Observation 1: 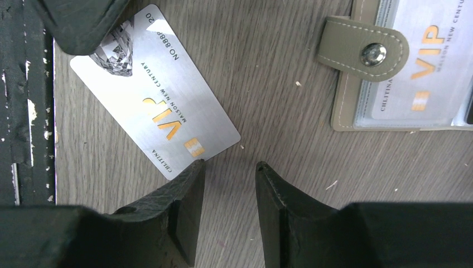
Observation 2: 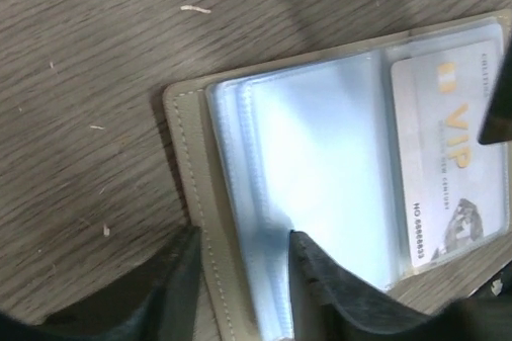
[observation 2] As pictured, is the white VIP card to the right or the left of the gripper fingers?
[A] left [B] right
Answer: [B] right
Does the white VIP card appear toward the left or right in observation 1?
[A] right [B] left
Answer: [B] left
